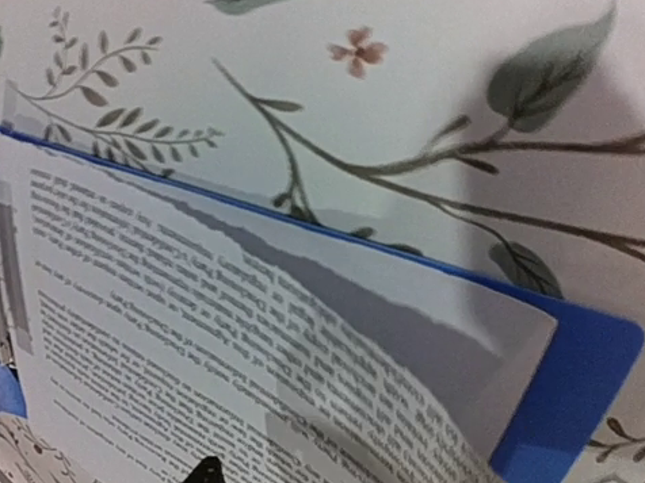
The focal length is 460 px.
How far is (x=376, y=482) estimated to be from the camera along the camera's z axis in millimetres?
117

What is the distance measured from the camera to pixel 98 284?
138 mm

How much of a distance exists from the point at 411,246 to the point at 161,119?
0.071 metres

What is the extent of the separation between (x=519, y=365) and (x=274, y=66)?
86mm

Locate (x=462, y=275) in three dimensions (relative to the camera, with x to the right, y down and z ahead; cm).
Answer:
(3.0, 0.7, 9.5)

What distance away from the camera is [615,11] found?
67 millimetres

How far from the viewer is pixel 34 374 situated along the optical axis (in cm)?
17.5

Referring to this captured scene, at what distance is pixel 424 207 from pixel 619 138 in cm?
4.3

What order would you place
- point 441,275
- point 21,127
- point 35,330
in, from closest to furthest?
point 441,275, point 21,127, point 35,330

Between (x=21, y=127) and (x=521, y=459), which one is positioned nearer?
(x=521, y=459)

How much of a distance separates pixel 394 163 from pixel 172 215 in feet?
0.200

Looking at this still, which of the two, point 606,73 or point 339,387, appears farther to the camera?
point 339,387

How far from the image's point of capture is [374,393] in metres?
0.108

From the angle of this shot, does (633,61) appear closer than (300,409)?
Yes

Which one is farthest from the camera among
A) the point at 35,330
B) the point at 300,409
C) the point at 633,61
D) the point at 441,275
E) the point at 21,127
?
the point at 35,330

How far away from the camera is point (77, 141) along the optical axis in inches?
5.06

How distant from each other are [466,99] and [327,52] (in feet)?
0.101

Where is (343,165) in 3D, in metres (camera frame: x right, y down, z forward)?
(0.004, -0.016, 0.098)

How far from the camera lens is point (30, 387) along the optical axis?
0.182 metres

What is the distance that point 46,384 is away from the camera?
173mm

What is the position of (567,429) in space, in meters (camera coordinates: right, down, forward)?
(0.058, 0.045, 0.094)

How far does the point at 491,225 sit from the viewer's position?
0.090 m
